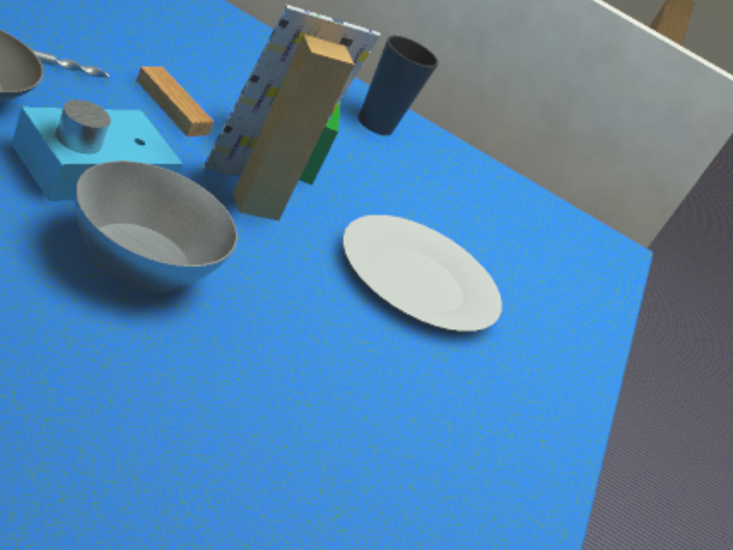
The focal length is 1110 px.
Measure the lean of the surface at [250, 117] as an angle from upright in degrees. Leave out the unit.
10
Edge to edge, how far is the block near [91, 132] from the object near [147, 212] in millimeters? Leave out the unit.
17
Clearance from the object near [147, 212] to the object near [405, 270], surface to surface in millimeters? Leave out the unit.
151
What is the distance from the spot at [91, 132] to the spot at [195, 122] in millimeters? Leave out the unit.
204
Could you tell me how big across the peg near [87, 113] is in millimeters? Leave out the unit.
42
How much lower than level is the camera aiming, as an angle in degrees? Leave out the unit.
31
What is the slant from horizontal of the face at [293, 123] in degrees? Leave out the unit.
90
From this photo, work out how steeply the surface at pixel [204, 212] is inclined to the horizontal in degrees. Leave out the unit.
69
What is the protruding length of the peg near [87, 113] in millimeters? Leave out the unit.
28
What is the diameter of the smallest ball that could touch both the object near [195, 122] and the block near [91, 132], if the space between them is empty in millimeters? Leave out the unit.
79
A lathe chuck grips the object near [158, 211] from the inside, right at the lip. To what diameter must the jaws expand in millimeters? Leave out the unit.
137
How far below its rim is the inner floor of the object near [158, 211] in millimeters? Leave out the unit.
49
